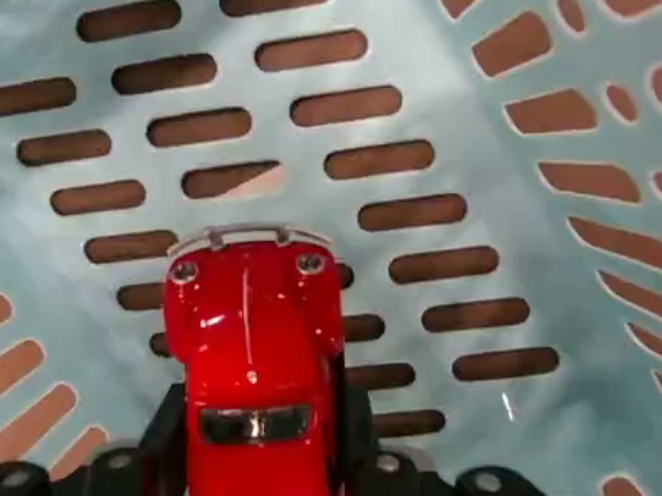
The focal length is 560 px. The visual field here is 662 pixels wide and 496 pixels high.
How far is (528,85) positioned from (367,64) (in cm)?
6.2

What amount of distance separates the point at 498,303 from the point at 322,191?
74 mm

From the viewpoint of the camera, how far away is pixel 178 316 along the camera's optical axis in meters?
0.136

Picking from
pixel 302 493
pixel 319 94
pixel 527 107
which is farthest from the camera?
pixel 319 94

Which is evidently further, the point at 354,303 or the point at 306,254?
the point at 354,303

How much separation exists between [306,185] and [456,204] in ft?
0.172

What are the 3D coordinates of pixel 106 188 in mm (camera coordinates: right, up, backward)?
(-83, 22, -201)

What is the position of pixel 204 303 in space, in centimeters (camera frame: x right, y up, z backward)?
(-3.0, -1.3, -13.2)

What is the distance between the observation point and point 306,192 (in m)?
0.198

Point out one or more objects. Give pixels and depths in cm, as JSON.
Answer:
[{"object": "slotted floor", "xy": [270, 95], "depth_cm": 19.1}, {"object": "red toy car", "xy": [253, 368], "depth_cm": 12.4}]

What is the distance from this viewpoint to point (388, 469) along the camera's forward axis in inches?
4.16

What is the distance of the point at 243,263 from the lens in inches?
5.36

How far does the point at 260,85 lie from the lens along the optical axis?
0.190 m

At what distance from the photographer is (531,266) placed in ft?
0.650

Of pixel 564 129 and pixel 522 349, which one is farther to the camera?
pixel 522 349

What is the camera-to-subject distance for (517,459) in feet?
0.701

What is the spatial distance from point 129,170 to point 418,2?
0.115 metres

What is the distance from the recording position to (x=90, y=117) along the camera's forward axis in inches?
7.68
